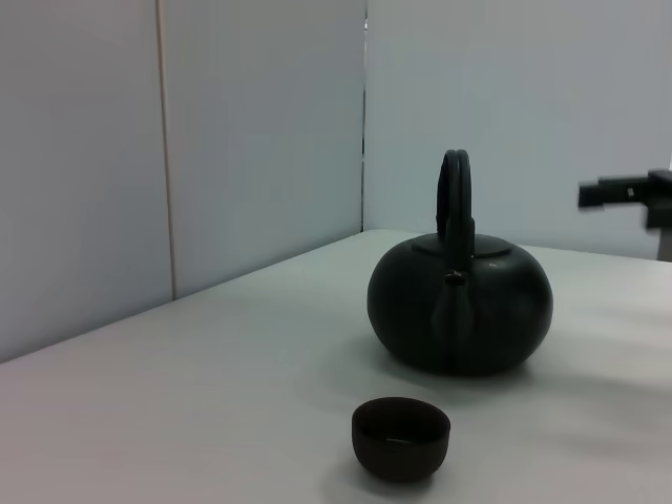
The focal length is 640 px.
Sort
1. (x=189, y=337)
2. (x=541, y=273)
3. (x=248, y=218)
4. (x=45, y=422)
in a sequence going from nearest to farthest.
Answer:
(x=45, y=422), (x=541, y=273), (x=189, y=337), (x=248, y=218)

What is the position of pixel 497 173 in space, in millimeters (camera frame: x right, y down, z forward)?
(224, -108, 855)

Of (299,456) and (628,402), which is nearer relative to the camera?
(299,456)

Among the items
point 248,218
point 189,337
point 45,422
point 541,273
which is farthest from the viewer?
point 248,218

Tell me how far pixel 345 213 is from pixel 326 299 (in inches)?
11.84

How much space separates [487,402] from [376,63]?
24.06 inches

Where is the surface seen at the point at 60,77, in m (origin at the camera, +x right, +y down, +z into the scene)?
(-0.204, -0.135, 0.492)

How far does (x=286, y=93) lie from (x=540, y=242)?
38.3 centimetres

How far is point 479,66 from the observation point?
836mm

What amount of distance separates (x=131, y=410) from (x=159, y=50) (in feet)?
1.061

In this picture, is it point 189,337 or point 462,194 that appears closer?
point 462,194

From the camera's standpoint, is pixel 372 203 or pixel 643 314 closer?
pixel 643 314

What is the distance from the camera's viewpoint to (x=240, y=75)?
0.671 metres

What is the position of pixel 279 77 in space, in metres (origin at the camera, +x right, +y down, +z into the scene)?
(-0.056, -0.202, 0.730)

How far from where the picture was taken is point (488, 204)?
0.870m

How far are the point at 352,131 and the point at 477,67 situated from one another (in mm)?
184

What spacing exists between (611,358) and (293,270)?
361 mm

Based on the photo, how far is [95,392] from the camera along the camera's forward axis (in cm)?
43.4

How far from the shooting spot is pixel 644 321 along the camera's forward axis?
22.00 inches

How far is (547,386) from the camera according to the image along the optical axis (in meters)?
0.437

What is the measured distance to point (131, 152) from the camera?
1.840 ft

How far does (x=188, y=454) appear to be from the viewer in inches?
14.07

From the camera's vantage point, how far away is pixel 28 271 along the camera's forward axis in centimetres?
49.3
